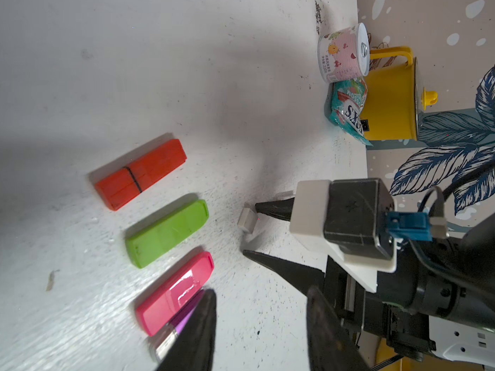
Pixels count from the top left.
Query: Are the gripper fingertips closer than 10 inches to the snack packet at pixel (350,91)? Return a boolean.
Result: False
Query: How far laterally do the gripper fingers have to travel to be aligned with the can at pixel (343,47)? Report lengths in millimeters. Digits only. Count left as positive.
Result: -126
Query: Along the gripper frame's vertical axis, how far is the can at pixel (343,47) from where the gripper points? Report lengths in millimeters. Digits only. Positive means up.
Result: 73
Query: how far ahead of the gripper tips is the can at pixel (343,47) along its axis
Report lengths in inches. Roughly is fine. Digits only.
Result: 13
